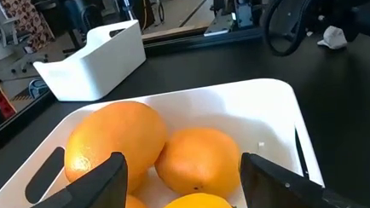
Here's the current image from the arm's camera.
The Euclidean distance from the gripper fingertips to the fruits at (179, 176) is 10.3 cm.
